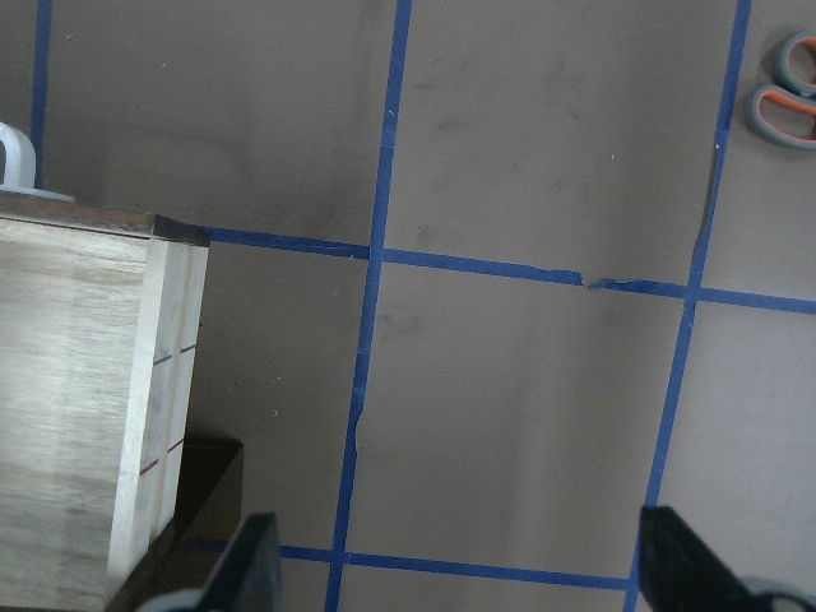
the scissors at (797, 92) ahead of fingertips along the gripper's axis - 28cm
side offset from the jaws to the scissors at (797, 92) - 26cm to the right
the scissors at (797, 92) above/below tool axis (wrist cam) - 18cm up
